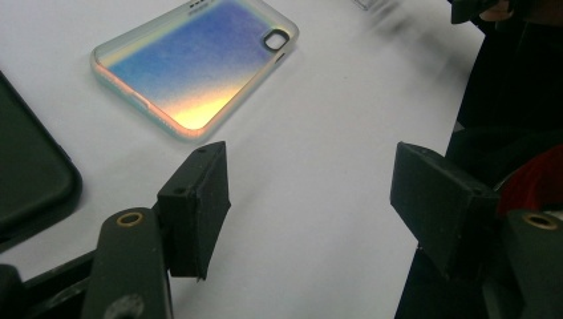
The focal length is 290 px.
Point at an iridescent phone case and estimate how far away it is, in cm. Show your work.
Pixel: (193, 65)
Edges: (160, 16), (246, 99)
Size in pixels = sqrt((246 - 160)**2 + (99 - 16)**2) = 120 px
Actual size ~ 8.3 cm
Depth = focal length * actual size / size in pixels = 290 * 8.3 / 120 = 20.1 cm
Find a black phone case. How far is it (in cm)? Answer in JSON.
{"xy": [31, 180], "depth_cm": 11.4}
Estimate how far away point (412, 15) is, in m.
0.384
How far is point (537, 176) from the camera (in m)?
0.237
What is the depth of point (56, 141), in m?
0.135
